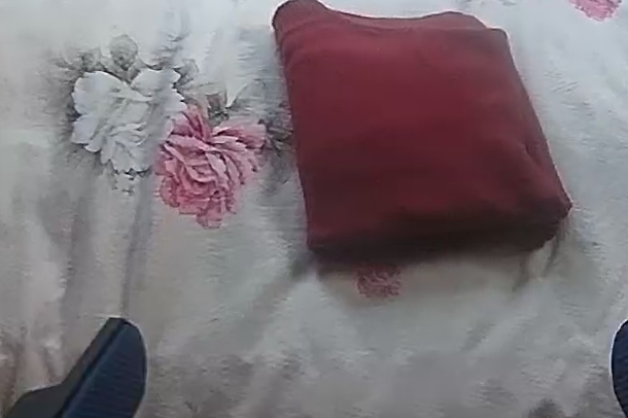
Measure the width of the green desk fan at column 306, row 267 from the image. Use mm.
No green desk fan in view.
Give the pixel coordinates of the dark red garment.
column 420, row 132
